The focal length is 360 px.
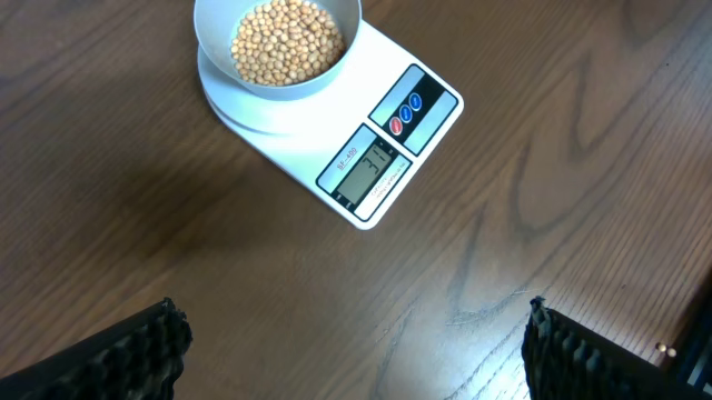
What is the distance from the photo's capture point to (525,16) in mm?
365

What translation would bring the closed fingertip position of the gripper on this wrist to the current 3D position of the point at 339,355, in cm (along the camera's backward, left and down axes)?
(-20.1, 1.5, 9.3)

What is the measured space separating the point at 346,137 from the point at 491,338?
0.21 m

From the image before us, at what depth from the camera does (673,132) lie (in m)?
0.35

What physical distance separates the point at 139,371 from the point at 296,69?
0.25 meters

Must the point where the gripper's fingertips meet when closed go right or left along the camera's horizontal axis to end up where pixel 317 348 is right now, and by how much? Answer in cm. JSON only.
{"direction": "left", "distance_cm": 3.3}

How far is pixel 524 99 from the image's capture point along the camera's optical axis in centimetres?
34.8

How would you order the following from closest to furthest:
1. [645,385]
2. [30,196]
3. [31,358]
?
[645,385]
[31,358]
[30,196]

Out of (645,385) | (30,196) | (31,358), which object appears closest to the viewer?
(645,385)

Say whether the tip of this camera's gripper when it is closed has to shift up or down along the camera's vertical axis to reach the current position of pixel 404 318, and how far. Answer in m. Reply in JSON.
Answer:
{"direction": "down", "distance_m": 0.066}

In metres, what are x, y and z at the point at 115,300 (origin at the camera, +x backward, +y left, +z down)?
(-0.295, 0.201, 0.083)

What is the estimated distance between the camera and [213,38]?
26.8 cm

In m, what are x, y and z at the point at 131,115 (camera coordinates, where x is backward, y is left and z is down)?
(-0.325, 0.207, -0.078)

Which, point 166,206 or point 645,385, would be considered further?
point 166,206

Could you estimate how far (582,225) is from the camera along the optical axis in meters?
0.33

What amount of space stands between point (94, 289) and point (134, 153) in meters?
0.12

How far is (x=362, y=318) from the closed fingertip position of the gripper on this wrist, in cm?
21.7

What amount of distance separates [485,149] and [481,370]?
0.19 m

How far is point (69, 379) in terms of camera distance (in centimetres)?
6.1

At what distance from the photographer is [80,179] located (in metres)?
0.31

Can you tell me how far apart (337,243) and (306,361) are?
0.325 feet

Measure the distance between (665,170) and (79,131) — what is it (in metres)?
0.55

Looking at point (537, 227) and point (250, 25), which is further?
point (537, 227)

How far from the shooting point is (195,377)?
287 mm

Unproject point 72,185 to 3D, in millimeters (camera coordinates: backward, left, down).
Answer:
(-311, 249, -14)

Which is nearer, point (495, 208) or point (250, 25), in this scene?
point (250, 25)

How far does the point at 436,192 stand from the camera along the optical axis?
0.33m
